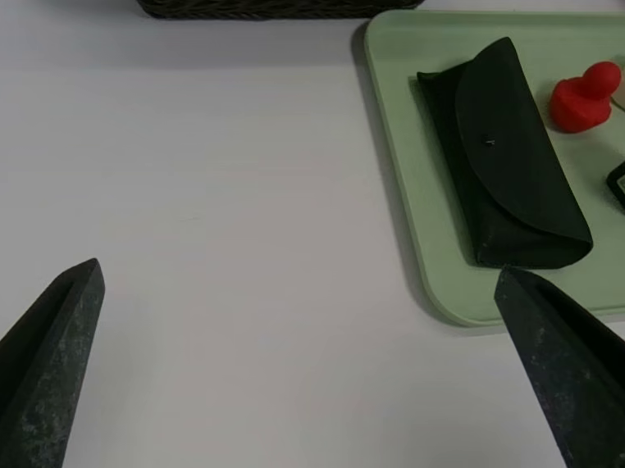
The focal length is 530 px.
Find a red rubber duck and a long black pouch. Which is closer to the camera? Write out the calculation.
Red rubber duck: pixel (581, 99), depth ~ 39.4 cm
Long black pouch: pixel (526, 222), depth ~ 33.7 cm
Compare the depths: 33.7 < 39.4
Closer to the camera: long black pouch
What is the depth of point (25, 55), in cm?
37.7
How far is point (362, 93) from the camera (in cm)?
40.1
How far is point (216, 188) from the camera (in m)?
0.36
